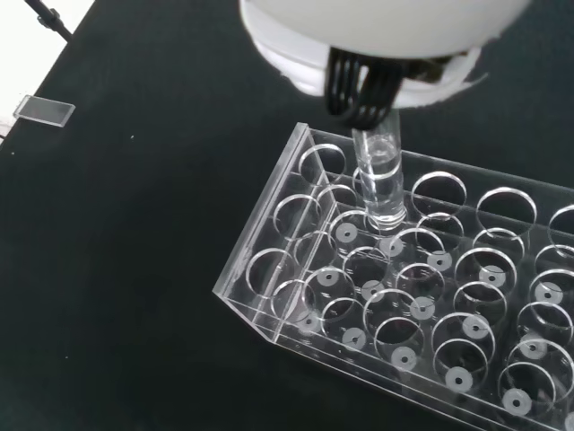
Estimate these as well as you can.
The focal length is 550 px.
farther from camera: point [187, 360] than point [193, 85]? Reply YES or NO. NO
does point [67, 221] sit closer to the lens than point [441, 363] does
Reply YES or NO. NO
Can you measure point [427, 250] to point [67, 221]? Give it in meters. 0.213
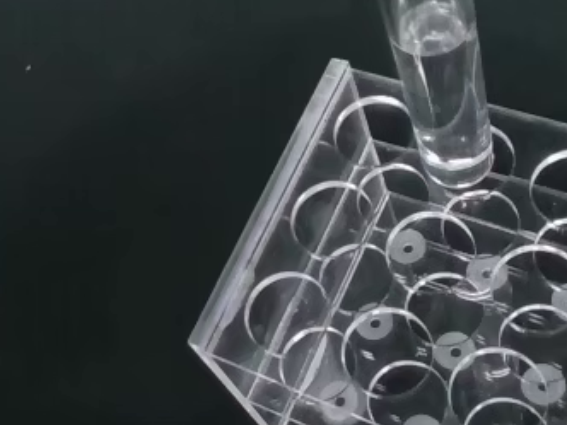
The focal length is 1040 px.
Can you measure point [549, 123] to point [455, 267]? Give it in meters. 0.053
